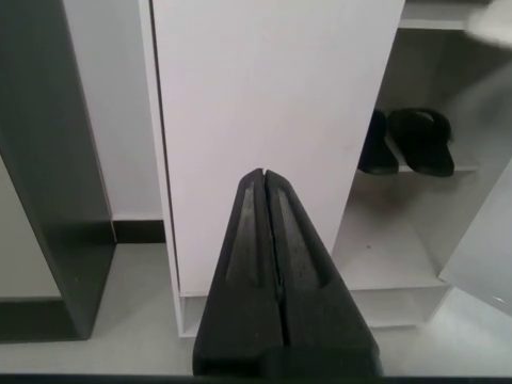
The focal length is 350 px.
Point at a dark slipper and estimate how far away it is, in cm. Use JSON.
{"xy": [420, 132], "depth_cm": 62.6}
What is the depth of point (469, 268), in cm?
61.5
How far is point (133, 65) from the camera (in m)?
0.675
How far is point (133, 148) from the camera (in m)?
0.784
